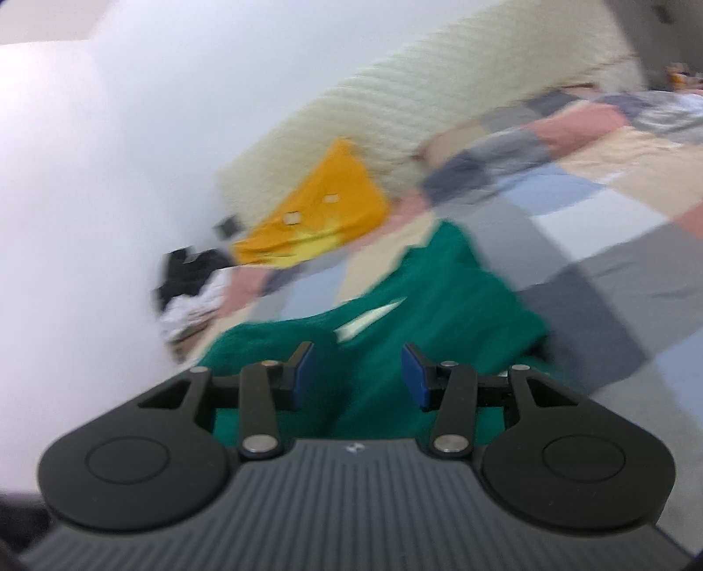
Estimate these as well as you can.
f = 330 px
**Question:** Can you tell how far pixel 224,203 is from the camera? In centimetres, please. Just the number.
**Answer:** 137.3

